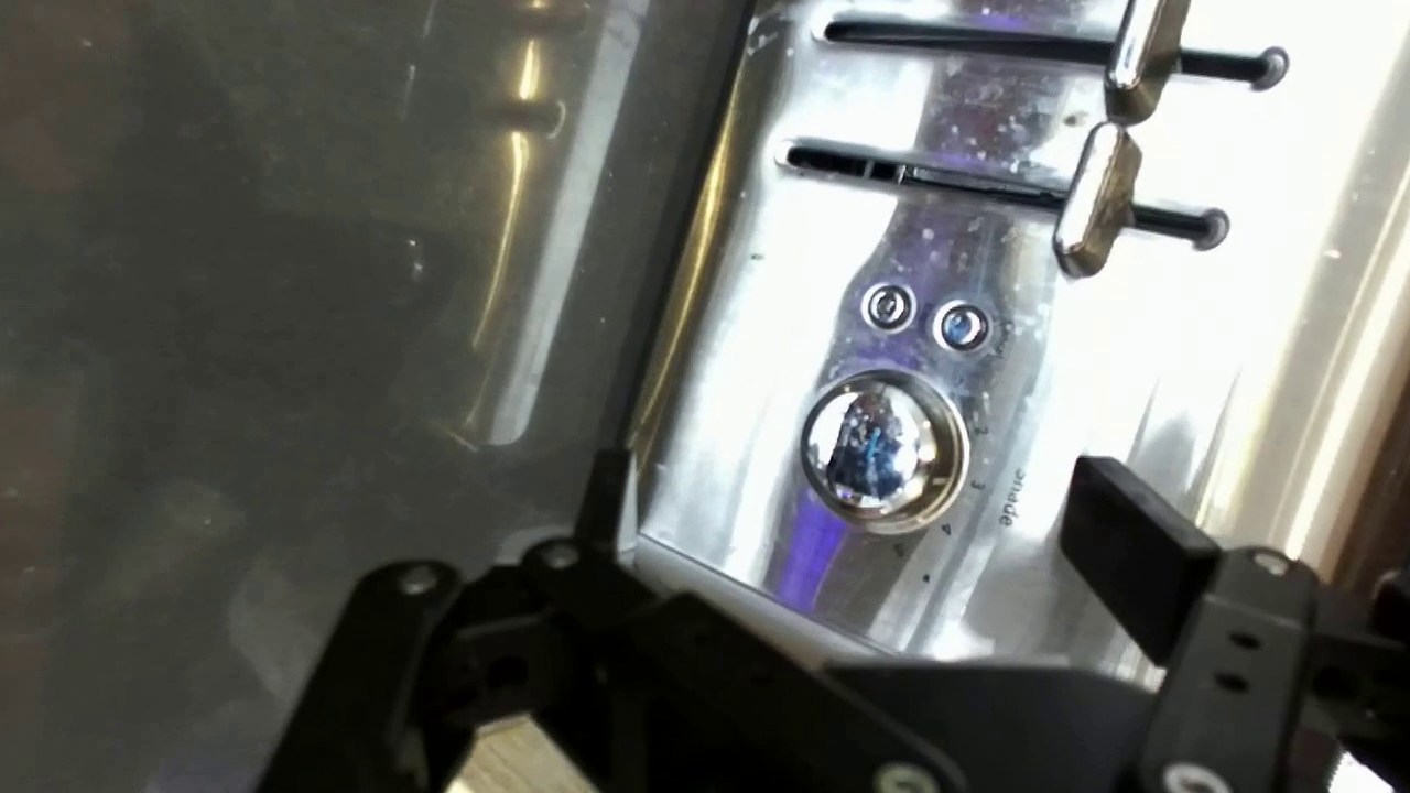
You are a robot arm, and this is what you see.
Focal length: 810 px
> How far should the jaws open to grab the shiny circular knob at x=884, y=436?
approximately 4.0cm
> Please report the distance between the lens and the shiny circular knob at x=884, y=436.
approximately 19.9cm
